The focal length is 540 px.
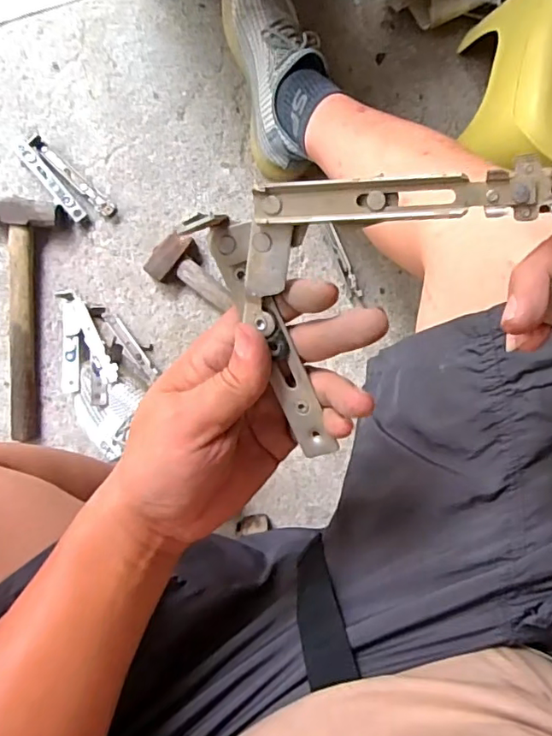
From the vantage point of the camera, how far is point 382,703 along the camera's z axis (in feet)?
1.070

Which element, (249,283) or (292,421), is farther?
(292,421)

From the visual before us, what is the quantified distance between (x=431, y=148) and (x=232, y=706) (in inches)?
19.16

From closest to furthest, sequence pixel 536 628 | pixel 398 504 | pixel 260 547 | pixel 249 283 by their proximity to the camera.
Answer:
pixel 249 283, pixel 536 628, pixel 398 504, pixel 260 547

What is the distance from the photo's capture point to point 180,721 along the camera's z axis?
1.207 ft

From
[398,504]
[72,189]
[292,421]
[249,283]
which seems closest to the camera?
[249,283]

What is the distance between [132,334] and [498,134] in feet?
1.829

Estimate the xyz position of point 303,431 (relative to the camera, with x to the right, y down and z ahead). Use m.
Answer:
(0.016, 0.035, 0.301)

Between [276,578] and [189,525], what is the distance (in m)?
0.172

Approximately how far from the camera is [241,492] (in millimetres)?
327

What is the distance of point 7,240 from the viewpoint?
2.556 feet

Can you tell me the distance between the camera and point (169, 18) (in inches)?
31.05

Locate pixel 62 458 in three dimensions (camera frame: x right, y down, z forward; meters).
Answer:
(-0.179, 0.075, 0.470)

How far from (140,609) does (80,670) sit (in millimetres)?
39

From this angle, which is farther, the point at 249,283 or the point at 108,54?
the point at 108,54

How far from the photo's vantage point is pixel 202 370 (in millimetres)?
291

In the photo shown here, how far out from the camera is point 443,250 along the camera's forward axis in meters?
0.440

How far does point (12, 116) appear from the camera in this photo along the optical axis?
790 mm

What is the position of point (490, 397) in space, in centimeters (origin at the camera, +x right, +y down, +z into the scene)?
(15.8, 2.2, 39.2)

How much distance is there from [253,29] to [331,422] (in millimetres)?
634

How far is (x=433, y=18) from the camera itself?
2.504ft

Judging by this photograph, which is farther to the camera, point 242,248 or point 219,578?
point 219,578

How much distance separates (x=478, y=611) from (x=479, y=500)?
0.073 metres
